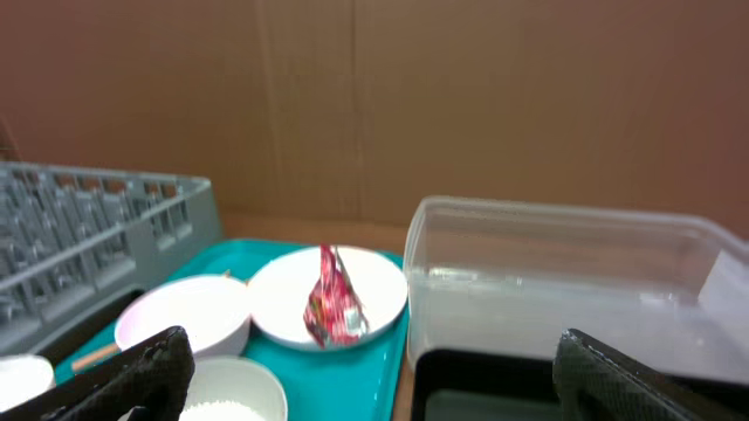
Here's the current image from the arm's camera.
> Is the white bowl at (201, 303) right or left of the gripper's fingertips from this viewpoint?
left
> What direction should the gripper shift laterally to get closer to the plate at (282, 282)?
left
